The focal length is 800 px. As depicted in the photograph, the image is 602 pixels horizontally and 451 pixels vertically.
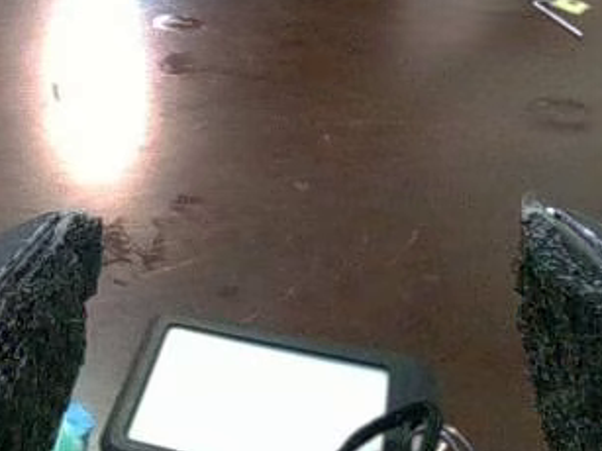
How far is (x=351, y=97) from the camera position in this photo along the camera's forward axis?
1.474 feet

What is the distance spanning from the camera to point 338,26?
514mm

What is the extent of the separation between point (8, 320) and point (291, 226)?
0.28 m

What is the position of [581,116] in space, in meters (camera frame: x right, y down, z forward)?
(0.157, -0.062, 0.466)

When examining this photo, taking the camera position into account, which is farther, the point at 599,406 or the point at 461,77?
the point at 461,77

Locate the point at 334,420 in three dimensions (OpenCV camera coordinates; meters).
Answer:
(0.010, 0.065, 0.277)

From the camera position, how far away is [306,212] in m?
0.37

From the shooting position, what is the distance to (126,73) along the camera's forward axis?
1.442 ft

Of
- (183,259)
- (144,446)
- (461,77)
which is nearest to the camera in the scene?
(144,446)

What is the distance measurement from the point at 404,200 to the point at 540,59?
189mm

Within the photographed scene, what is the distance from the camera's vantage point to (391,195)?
1.268 feet

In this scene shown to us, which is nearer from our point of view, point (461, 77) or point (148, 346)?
point (148, 346)

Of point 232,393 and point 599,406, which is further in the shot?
point 232,393

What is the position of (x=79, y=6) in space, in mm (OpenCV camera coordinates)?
(-143, -140, 494)

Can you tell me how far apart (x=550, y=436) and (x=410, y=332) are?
0.22 metres

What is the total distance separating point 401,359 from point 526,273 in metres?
0.20

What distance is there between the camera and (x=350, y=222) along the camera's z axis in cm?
36.7

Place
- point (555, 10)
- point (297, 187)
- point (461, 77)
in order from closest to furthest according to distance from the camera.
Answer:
point (297, 187) → point (461, 77) → point (555, 10)

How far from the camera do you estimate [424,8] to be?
550 mm

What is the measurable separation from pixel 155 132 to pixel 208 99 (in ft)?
0.14

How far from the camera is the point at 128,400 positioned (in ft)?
0.90

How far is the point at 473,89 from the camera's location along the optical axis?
47.2cm

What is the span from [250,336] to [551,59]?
31.2cm
